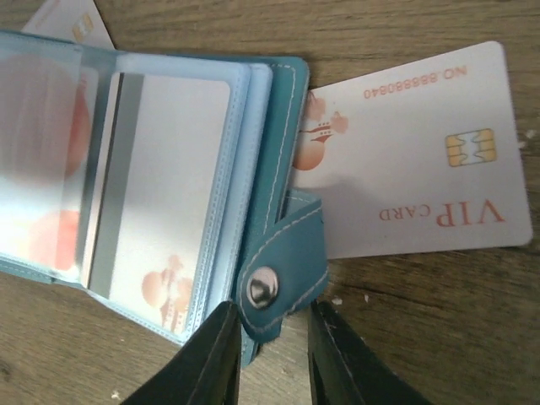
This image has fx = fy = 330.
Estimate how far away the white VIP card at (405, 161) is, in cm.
9.7
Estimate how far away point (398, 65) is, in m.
0.095
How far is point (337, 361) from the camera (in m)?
0.064
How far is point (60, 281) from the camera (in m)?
0.144
